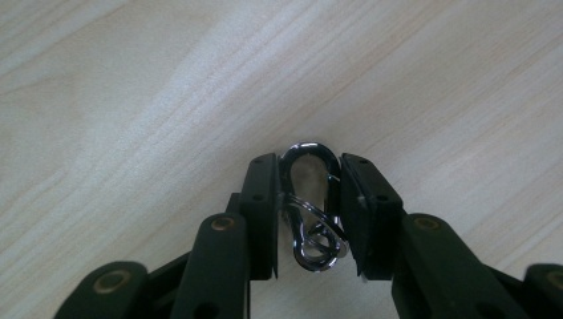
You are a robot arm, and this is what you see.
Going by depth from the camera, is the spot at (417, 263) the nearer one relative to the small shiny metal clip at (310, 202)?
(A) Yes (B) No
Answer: (A) Yes
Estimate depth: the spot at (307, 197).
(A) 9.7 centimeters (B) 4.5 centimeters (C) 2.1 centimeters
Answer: (A) 9.7 centimeters
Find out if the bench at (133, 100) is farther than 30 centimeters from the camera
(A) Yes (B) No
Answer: (B) No
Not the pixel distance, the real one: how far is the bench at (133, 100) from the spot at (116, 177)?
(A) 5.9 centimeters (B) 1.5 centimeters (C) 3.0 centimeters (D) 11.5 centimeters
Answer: (C) 3.0 centimeters
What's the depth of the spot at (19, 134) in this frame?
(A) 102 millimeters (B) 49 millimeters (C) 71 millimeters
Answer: (A) 102 millimeters
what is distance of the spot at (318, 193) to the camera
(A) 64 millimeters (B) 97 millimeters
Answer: (B) 97 millimeters
